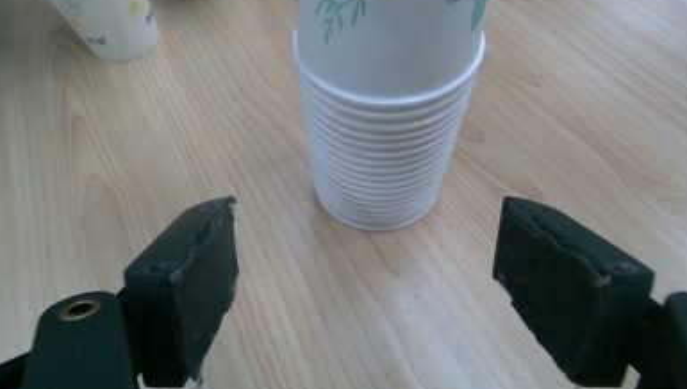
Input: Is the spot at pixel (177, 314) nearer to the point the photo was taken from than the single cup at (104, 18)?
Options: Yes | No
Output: Yes
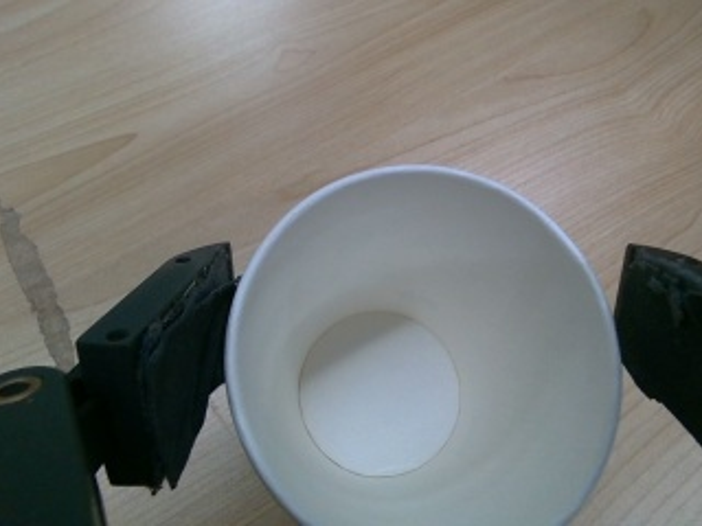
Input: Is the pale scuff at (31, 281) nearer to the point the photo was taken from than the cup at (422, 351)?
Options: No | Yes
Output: No
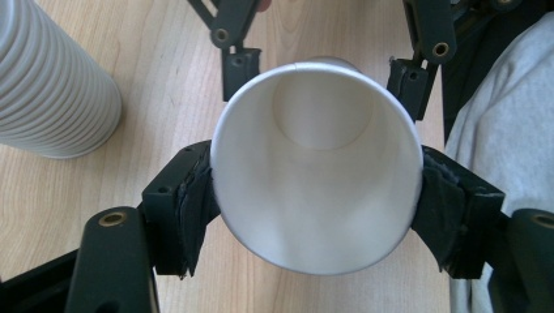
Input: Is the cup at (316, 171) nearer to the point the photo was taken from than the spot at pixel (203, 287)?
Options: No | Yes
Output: Yes
